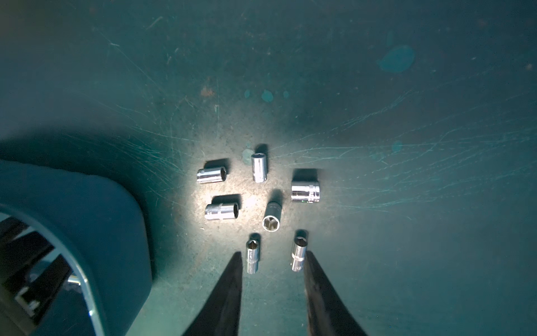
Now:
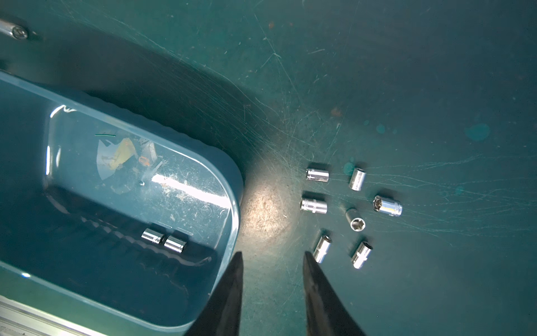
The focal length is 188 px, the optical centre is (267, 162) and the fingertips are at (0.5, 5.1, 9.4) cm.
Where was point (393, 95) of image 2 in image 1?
[265, 45]
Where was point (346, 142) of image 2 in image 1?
[233, 125]
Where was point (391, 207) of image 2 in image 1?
[305, 192]
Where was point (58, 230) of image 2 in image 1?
out of view
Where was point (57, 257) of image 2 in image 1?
out of view
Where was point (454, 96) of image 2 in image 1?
[347, 19]
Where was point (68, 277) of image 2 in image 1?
out of view
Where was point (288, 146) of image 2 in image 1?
[172, 149]
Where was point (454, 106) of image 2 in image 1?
[352, 34]
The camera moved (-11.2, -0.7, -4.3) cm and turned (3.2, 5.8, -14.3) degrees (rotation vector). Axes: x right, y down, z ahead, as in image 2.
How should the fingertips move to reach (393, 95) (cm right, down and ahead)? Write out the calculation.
In image 1: (265, 45)
Lens distortion: small
Corrected for the turn = (265, 45) rotated by (-3.2, -5.8, 14.3) degrees = (273, 60)
Disparity in x = 273 - 393 = -120 px
Pixels from centre = 273 - 267 = 6 px
Depth = (focal length * move right - pixels from centre * move ahead) / disparity = (188 * (-11.2) - 6 * (-4.3)) / (-120) = (-2105.6 - (-25.8)) / (-120) = -2079.8 / (-120) = 17.3 cm
Right of the camera ≈ 11.6 cm
Down from the camera ≈ -5.8 cm
Offset = (right, down, depth) - fingertips = (11.6, -5.8, 17.3) - (0.5, 5.1, 9.4) = (11.1, -10.9, 7.9) cm
Would closing now pinch that exact spot? no
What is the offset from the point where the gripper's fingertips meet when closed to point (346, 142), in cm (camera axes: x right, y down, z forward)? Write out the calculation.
In image 1: (233, 125)
Lens distortion: small
Corrected for the turn = (233, 125) rotated by (-3.2, -5.8, 14.3) degrees = (223, 125)
Disparity in x = 223 - 346 = -123 px
Pixels from centre = 223 - 267 = -44 px
Depth = (focal length * move right - pixels from centre * move ahead) / disparity = (188 * (-11.2) - (-44) * (-4.3)) / (-123) = (-2105.6 - 189.2) / (-123) = -2294.8 / (-123) = 18.7 cm
Right of the camera = (x - centre x) * depth / focal length = (346 - 267) * 18.7 / 188 = 7.9 cm
Down from the camera = (y - centre y) * depth / focal length = (142 - 162) * 18.7 / 188 = -2.0 cm
Offset = (right, down, depth) - fingertips = (7.9, -2.0, 18.7) - (0.5, 5.1, 9.4) = (7.4, -7.1, 9.3) cm
Would closing now pinch that exact spot? no
